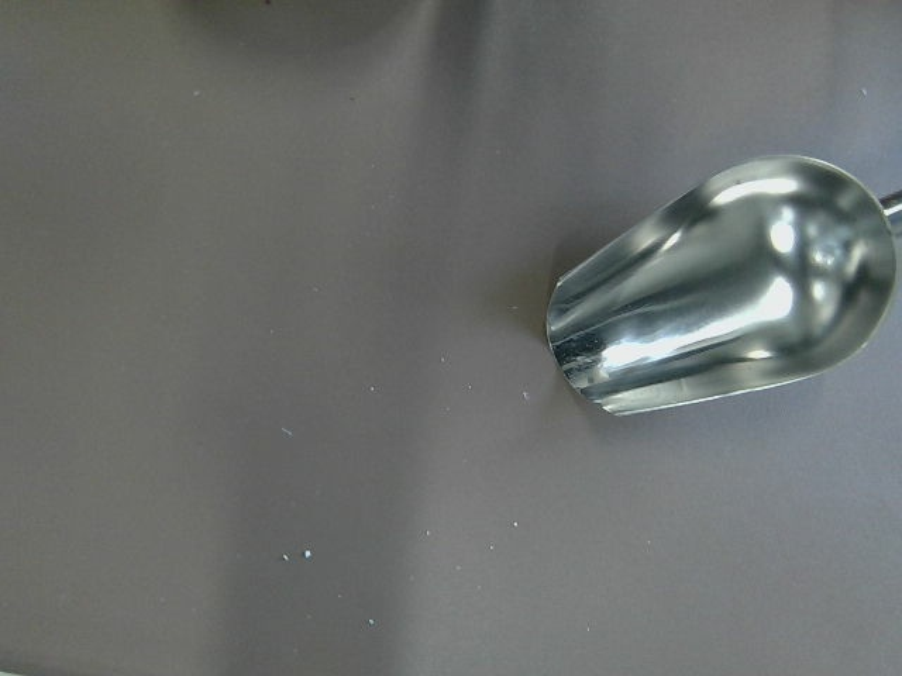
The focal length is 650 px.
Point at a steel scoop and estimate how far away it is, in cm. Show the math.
Location: (756, 282)
Edges: (706, 182), (752, 389)
Apparent span = sqrt((752 - 706)**2 + (389 - 182)**2) = 212 px
Actual span ~ 9.6 cm
Depth = focal length * actual span / apparent span = 650 * 9.6 / 212 = 29.4 cm
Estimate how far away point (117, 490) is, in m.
0.319
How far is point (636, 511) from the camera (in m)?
0.314
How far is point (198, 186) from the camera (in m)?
0.323
